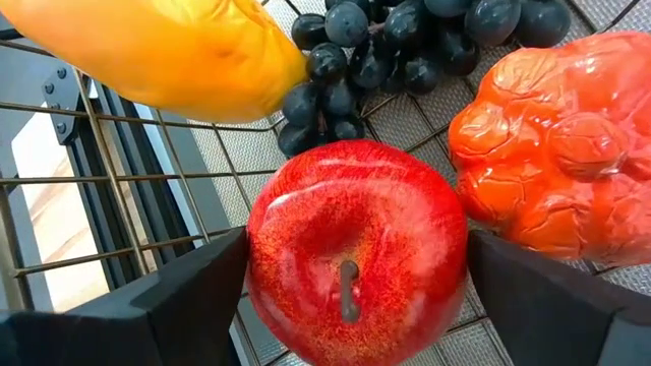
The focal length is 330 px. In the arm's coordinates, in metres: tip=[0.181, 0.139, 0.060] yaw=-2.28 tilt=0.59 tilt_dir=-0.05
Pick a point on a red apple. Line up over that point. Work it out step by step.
Red apple: at (356, 254)
Spot straight below the gripper: (359, 243)
Gap right in the picture ≈ 0.003 m
Gap up in the picture ≈ -0.003 m
Picture right, in the arm's axes = (cos(yaw), sin(yaw)) = (cos(-2.28), sin(-2.28)) = (-0.651, -0.759)
Picture up, in the arm's axes = (-sin(yaw), cos(yaw)) = (0.759, -0.651)
Move = gap right · picture right + gap up · picture up = 0.003 · (-0.651, -0.759) + (-0.003) · (0.759, -0.651) = (-0.004, 0.000) m
Target = tip + move = (0.181, 0.139) + (-0.004, 0.000) = (0.177, 0.139) m
Distance to move = √((-0.004)² + 0.000²) = 0.004 m
Lined up before the move (within 0.02 m)? 0.004 < 0.02, so yes
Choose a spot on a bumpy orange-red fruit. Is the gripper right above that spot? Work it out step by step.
Bumpy orange-red fruit: at (559, 151)
Spot straight below the gripper: (359, 243)
Gap right in the picture ≈ 0.062 m
Gap up in the picture ≈ 0.029 m
Picture right, in the arm's axes = (cos(yaw), sin(yaw)) = (cos(-2.28), sin(-2.28)) = (-0.651, -0.759)
Picture up, in the arm's axes = (-sin(yaw), cos(yaw)) = (0.759, -0.651)
Move = gap right · picture right + gap up · picture up = 0.062 · (-0.651, -0.759) + 0.029 · (0.759, -0.651) = (-0.018, -0.066) m
Target = tip + move = (0.181, 0.139) + (-0.018, -0.066) = (0.163, 0.073) m
Distance to move = √((-0.018)² + (-0.066)²) = 0.068 m
Lined up (within 0.02 m)? 0.068 ≥ 0.02, so no
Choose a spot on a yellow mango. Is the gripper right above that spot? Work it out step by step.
Yellow mango: at (163, 51)
Spot straight below the gripper: (359, 243)
Gap right in the picture ≈ -0.062 m
Gap up in the picture ≈ 0.066 m
Picture right, in the arm's axes = (cos(yaw), sin(yaw)) = (cos(-2.28), sin(-2.28)) = (-0.651, -0.759)
Picture up, in the arm's axes = (-sin(yaw), cos(yaw)) = (0.759, -0.651)
Move = gap right · picture right + gap up · picture up = -0.062 · (-0.651, -0.759) + 0.066 · (0.759, -0.651) = (0.090, 0.004) m
Target = tip + move = (0.181, 0.139) + (0.090, 0.004) = (0.271, 0.143) m
Distance to move = √(0.090² + 0.004²) = 0.090 m
Lined up (within 0.02 m)? 0.090 ≥ 0.02, so no
